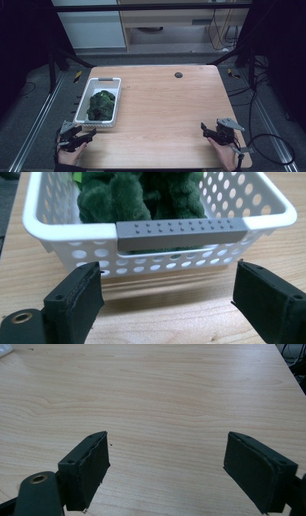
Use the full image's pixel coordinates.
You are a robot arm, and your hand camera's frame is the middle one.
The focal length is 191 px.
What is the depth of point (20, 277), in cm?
16.1
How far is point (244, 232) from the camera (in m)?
0.118
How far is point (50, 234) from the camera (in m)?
0.094
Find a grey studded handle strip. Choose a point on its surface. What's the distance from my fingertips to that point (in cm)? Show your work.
Where the fingertips would meet: pixel (164, 275), depth ≈ 11.4 cm
Grey studded handle strip: pixel (179, 232), depth ≈ 10.7 cm
Forward = object depth - fingertip depth = 10.7 - 11.4 = -0.7 cm
Right of the fingertips ≈ 0.8 cm
Down from the fingertips ≈ -2.4 cm
Total distance = √(forward² + right² + down²) = √((-0.7)² + 0.8² + (-2.4)²) = 2.6 cm
